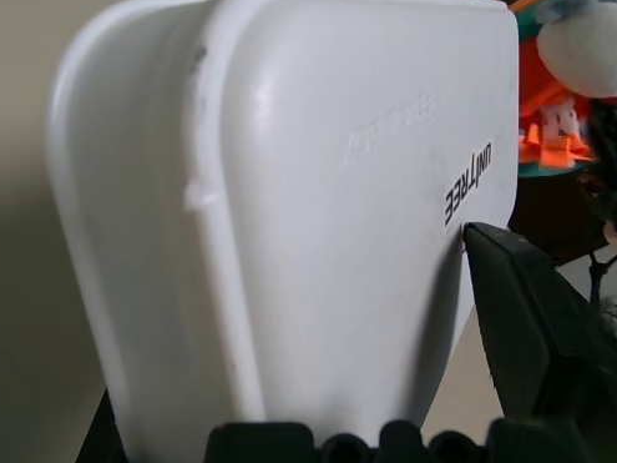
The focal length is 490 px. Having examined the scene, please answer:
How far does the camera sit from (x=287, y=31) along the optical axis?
0.212 ft

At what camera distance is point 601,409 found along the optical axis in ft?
0.25

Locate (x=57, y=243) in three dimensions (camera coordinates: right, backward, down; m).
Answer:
(-0.088, -0.175, 0.004)

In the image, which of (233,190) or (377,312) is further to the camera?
(377,312)

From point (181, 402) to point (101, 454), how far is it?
16 mm

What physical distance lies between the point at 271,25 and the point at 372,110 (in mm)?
27

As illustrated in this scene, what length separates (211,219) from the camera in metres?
0.06

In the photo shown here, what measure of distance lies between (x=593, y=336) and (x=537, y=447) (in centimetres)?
2.9

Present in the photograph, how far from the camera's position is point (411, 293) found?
105 mm

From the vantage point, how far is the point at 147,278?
65 mm

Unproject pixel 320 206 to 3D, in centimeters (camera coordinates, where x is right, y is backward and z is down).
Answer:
(0.2, -7.3, -0.4)

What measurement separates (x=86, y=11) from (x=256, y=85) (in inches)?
9.06

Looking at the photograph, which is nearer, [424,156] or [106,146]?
[106,146]

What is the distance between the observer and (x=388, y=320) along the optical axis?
9.6 cm

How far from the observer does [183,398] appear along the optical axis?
68 millimetres

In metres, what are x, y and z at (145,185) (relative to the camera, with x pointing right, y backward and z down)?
(-0.021, -0.063, -0.006)

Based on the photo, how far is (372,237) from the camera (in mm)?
87

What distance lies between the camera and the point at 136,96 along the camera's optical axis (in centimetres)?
6.3

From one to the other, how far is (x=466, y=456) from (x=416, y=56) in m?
0.07

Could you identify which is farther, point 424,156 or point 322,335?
point 424,156
